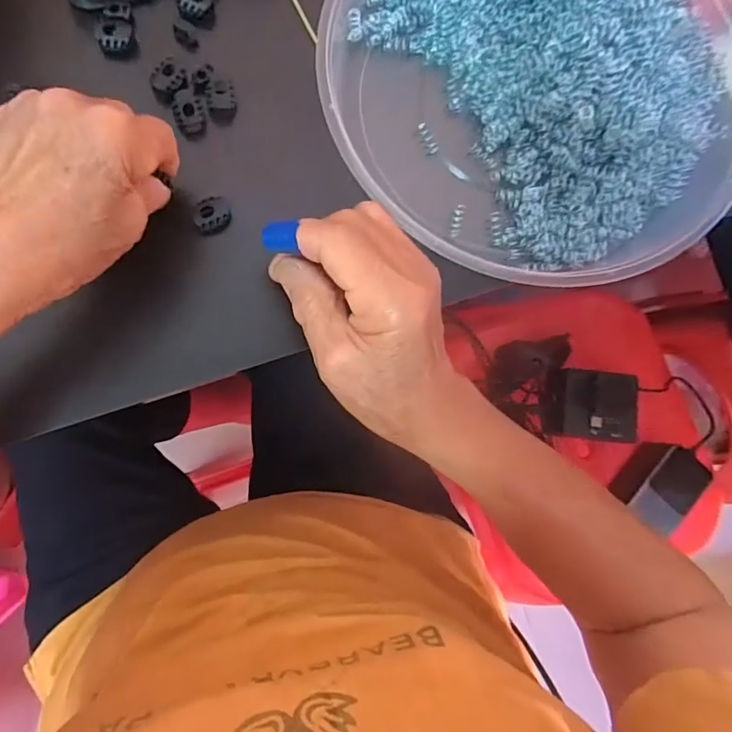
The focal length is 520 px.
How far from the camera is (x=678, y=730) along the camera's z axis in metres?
0.232

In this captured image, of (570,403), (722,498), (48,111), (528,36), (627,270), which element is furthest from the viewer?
(722,498)

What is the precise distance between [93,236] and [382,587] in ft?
0.801

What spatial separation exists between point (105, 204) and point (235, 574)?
0.221 meters

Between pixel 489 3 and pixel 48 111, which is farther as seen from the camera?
pixel 489 3

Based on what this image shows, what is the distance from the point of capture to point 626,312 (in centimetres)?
67.6

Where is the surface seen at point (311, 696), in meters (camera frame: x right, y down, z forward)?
(-0.026, 0.145, 0.231)

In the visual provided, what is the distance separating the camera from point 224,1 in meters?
0.304

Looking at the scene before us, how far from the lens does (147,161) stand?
0.659 ft

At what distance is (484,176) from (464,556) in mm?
269

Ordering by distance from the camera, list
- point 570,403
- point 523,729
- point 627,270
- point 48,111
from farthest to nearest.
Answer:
point 570,403 → point 627,270 → point 523,729 → point 48,111

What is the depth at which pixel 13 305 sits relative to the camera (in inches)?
6.87

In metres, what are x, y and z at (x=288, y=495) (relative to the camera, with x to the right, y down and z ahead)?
(-0.064, 0.100, 0.401)

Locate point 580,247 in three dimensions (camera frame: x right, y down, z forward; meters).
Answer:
(0.114, -0.066, 0.302)

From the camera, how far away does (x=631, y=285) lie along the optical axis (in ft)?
3.750

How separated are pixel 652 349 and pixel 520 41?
0.448 metres

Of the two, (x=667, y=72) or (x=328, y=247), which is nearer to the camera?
(x=328, y=247)

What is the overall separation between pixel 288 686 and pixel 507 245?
25.2cm

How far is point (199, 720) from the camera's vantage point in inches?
8.65

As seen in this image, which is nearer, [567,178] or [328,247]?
[328,247]

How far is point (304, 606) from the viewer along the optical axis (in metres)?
0.289

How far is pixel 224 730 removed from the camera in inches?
8.55

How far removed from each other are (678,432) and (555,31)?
48.2 cm
